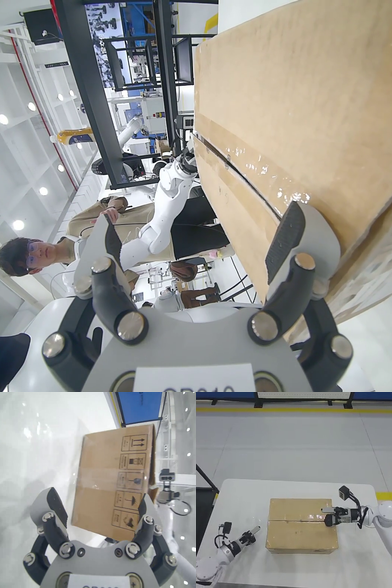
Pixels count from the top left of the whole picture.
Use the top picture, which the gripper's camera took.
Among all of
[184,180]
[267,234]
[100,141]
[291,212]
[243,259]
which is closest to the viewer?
[291,212]

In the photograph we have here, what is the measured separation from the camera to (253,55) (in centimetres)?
12.7

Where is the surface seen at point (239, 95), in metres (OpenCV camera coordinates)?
(0.037, -0.084, 0.149)

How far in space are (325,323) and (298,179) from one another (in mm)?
70

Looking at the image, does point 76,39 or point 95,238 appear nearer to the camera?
point 95,238

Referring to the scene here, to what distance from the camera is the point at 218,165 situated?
0.250 m

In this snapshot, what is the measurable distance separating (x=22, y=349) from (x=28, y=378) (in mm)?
72

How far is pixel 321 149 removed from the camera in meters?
0.082

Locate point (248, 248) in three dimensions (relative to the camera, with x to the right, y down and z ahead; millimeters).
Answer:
(60, 63, 204)

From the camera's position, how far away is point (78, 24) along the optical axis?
671 millimetres

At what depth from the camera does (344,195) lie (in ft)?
0.241

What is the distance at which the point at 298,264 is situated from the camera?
0.068m

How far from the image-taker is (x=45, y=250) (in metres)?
0.910

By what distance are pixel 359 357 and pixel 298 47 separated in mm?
408

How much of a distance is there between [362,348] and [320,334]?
30.8cm

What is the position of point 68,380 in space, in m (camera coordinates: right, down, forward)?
(-0.047, 0.066, 0.062)

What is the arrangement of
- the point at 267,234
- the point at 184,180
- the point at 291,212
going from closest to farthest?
the point at 291,212 → the point at 267,234 → the point at 184,180

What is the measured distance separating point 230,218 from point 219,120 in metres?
0.128

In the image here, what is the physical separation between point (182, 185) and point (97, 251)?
1.631 ft

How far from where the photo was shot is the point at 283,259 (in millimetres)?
80

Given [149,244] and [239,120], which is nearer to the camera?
[239,120]

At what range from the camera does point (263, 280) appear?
181 millimetres

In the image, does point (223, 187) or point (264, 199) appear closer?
point (264, 199)
